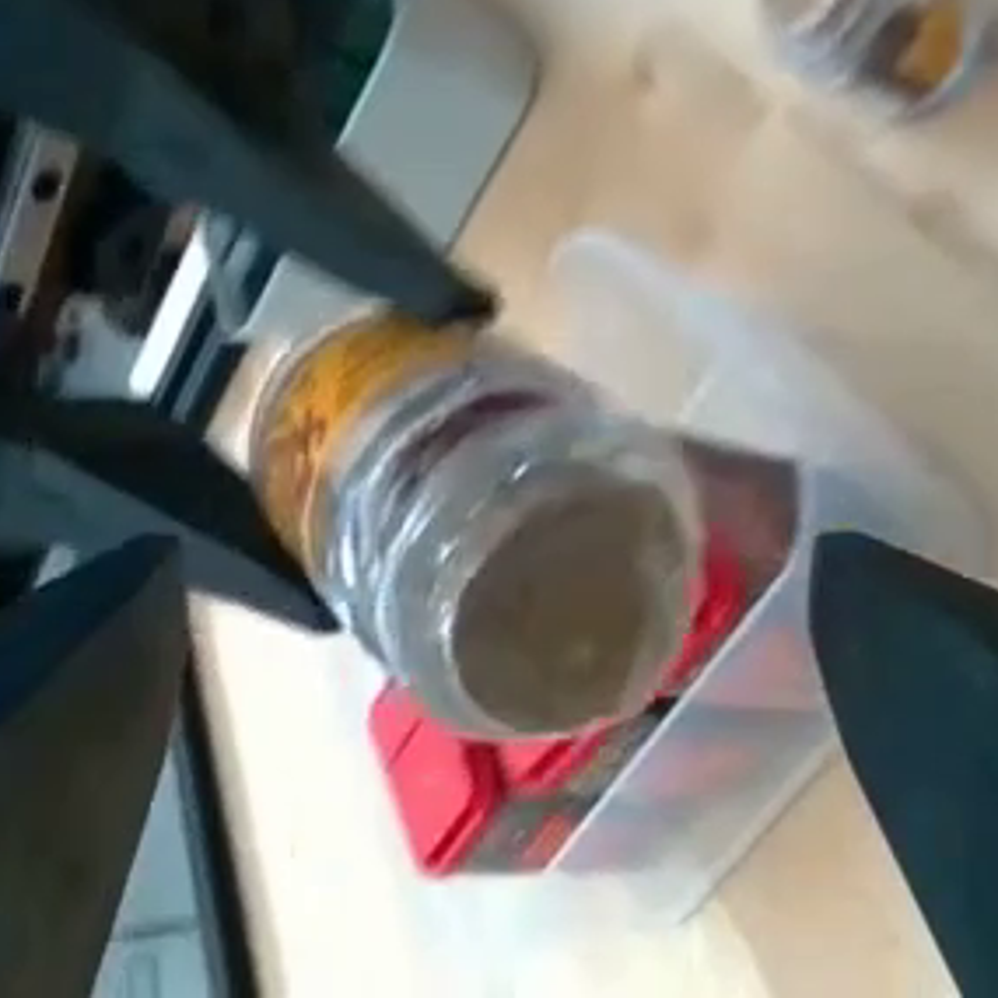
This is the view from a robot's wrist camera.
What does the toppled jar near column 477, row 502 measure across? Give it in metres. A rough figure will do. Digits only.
0.04
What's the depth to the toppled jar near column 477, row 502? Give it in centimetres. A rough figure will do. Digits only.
11
